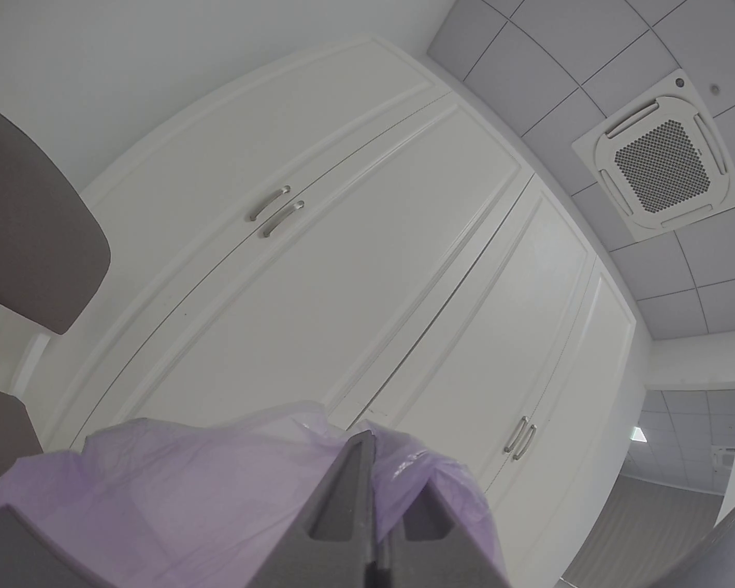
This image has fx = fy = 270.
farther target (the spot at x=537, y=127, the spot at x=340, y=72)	the spot at x=537, y=127
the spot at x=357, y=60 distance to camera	27 inches
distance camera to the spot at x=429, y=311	23 inches
